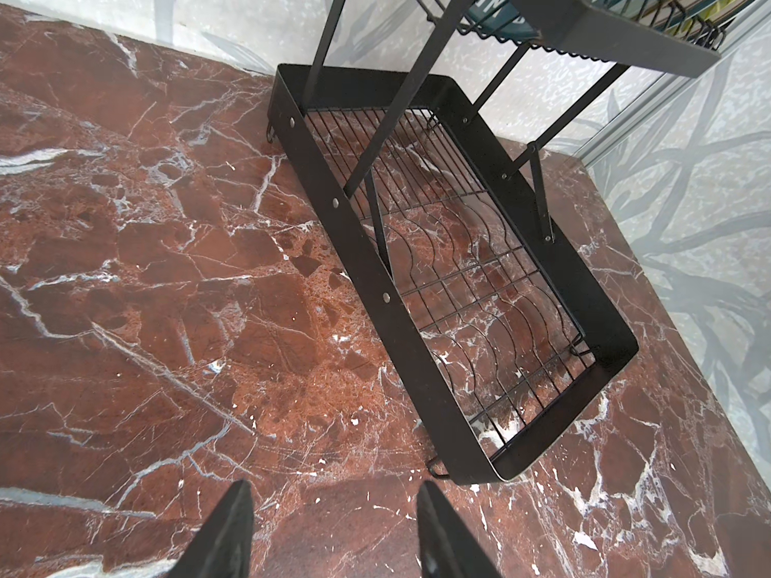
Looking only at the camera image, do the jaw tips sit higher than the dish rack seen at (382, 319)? No.
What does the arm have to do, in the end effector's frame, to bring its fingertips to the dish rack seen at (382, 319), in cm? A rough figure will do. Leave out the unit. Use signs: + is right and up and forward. [4, -6, 20]
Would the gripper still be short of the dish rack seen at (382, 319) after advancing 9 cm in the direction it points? Yes.
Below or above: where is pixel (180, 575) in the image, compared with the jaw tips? Below.
